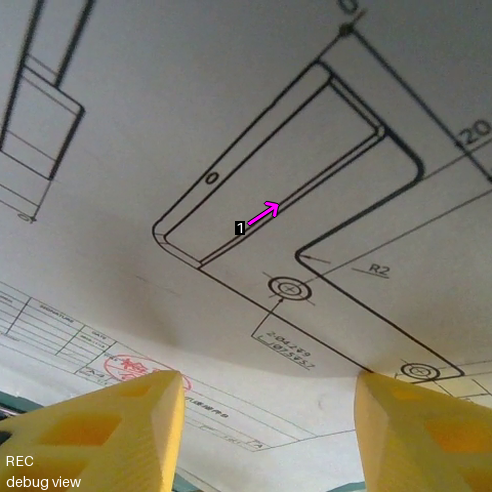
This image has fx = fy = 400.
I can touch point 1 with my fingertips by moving 0.0 cm to the right, 5.1 cm up and 1.4 cm back.
